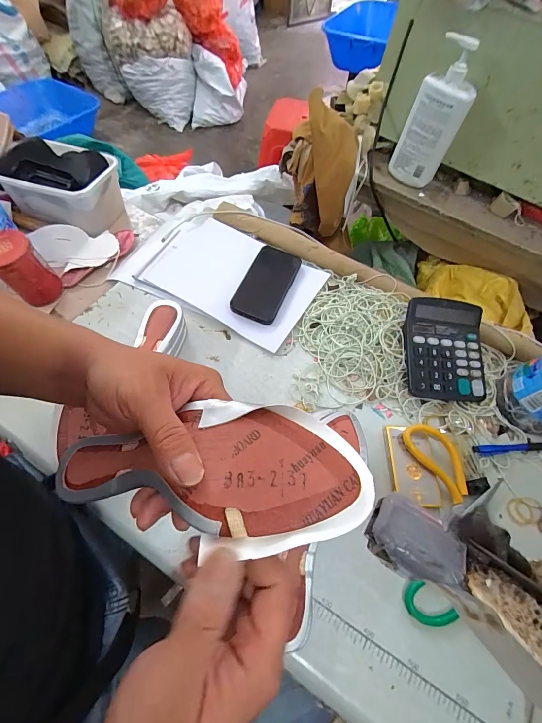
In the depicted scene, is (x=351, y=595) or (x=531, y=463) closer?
(x=351, y=595)

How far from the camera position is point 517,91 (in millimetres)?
688

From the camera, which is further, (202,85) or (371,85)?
(202,85)

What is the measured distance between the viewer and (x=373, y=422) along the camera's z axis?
0.474 meters

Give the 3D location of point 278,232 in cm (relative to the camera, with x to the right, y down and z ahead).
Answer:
(1.4, -23.3, 62.2)

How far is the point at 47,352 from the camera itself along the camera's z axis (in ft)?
0.885

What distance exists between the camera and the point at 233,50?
84.66 inches

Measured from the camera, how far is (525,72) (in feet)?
2.173

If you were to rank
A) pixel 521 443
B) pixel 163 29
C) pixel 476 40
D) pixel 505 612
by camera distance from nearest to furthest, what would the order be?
pixel 505 612 → pixel 521 443 → pixel 476 40 → pixel 163 29

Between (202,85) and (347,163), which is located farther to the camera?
(202,85)

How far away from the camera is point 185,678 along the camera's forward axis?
15.9 cm

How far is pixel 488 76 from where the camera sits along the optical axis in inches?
27.40

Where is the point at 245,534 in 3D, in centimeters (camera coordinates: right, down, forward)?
(-1.5, 10.1, 20.1)

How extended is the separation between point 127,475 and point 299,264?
1.479 ft

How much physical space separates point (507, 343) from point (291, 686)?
1.798ft

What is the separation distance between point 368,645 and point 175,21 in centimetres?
293.9

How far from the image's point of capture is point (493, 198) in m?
0.838

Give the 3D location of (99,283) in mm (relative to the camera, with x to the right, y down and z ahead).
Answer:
(-296, -134, 591)

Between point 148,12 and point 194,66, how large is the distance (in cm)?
33.1

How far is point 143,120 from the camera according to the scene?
2.343 meters

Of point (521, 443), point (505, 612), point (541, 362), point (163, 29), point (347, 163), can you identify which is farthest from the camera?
point (163, 29)

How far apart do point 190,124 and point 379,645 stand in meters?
2.774

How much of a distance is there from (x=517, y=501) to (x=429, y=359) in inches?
7.99
